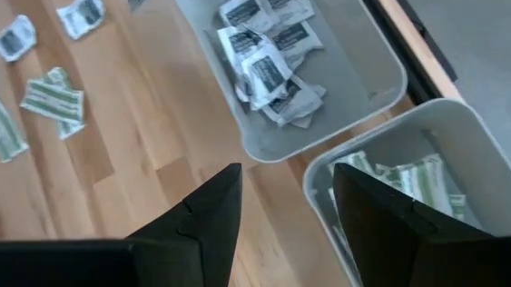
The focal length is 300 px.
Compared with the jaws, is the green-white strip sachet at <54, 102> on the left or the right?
Left.
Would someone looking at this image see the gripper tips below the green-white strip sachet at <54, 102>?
Yes.
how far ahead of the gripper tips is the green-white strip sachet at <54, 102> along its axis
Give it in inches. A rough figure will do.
9in.
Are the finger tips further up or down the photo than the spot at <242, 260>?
Up.
